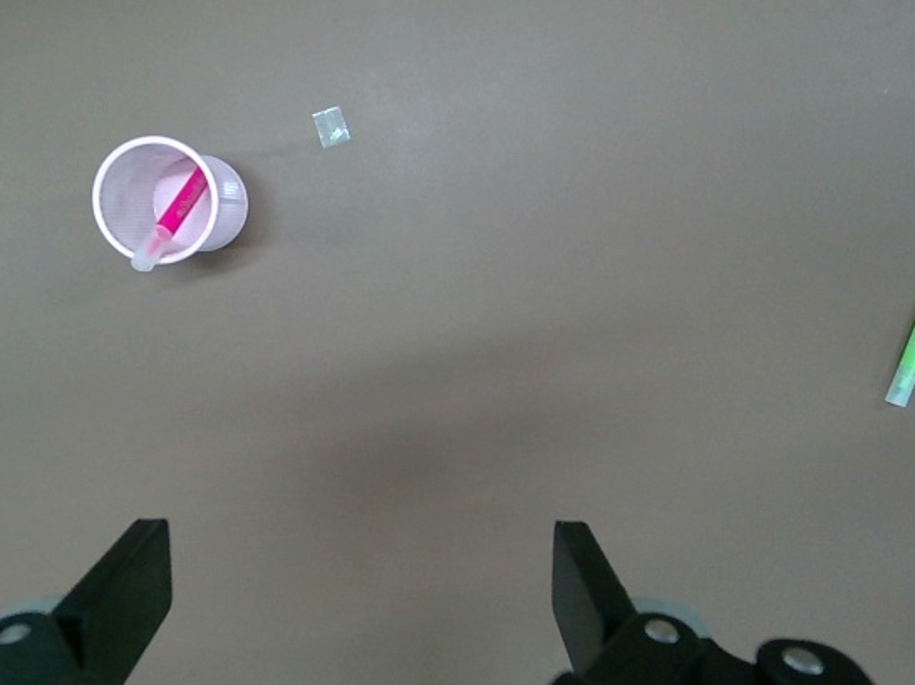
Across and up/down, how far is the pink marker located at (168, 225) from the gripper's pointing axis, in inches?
Aligning the claw with the pink marker located at (168, 225) in the tool frame takes 6.5 in to the left and 3.2 in up.
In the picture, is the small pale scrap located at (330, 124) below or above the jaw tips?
In the picture, the small pale scrap located at (330, 124) is above the jaw tips.
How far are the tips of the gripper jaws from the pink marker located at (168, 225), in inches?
14.6 in, roughly.
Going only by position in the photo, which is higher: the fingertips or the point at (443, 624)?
The fingertips are higher in the photo.
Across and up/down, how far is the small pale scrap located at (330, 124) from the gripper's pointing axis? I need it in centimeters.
Go 5.3 cm to the left and 16.7 cm up.
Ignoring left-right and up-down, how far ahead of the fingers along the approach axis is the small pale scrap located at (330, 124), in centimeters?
Approximately 39.4 cm.
